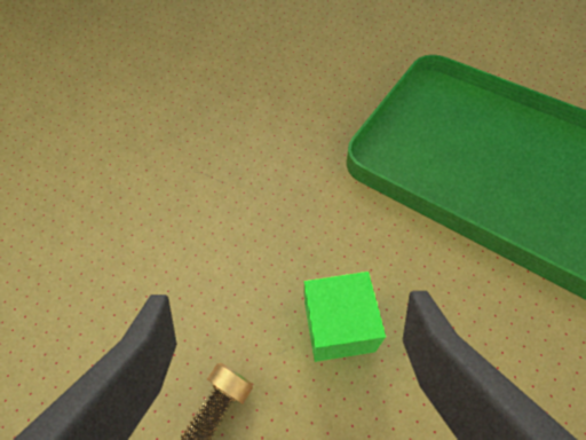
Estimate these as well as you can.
The bolt @ (219, 401) sits 21.5cm from the camera.
From where the picture was taken, the tray @ (483, 164) is about 30.8cm away.
Between the bolt @ (219, 401) and the surface at (256, 131), the distance is 21.3cm.
Measured from the camera, the surface at (252, 134) is 33.5cm away.
